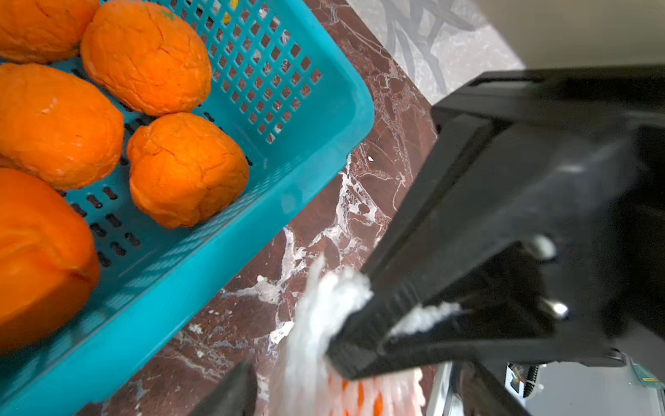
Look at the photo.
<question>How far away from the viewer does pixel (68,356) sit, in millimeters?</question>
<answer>87 mm or so.</answer>
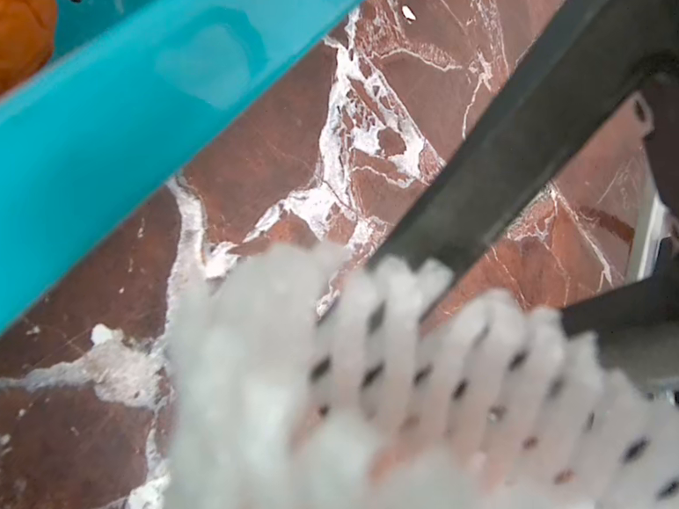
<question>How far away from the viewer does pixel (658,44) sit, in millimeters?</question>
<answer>69 mm or so.</answer>
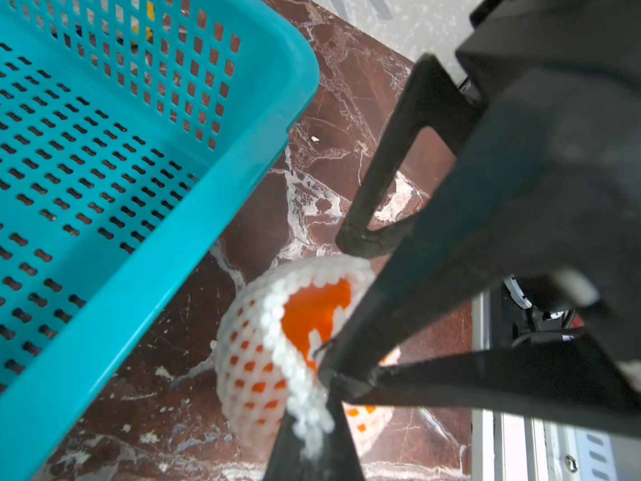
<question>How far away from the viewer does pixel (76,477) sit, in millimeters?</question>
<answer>142 mm or so.</answer>
